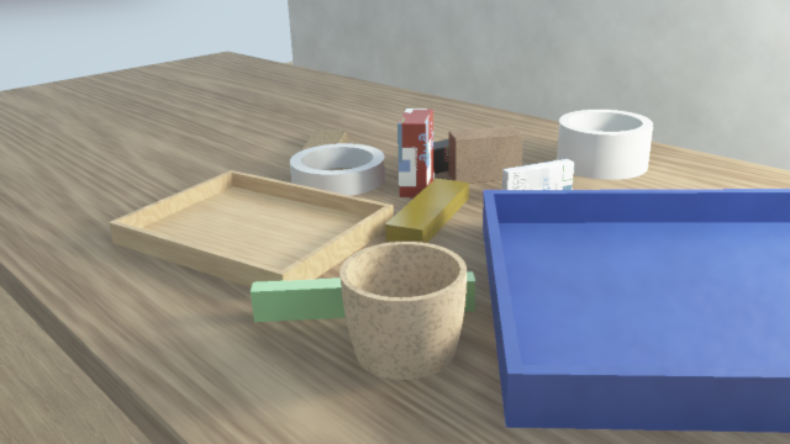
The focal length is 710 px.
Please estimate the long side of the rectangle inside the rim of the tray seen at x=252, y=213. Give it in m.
0.188

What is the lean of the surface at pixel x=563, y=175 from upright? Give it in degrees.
0

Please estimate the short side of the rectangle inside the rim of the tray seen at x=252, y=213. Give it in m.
0.140

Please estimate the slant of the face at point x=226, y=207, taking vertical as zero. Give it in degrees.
90

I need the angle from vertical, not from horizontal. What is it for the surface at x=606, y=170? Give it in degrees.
0

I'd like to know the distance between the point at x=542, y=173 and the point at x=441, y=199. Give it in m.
0.106

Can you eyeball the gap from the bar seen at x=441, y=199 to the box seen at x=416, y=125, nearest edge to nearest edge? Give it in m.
0.004

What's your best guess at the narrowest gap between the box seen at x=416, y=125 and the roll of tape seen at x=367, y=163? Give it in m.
0.023

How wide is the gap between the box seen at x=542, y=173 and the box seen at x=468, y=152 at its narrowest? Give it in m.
0.044

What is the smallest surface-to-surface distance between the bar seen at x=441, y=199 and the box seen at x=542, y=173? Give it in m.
0.032

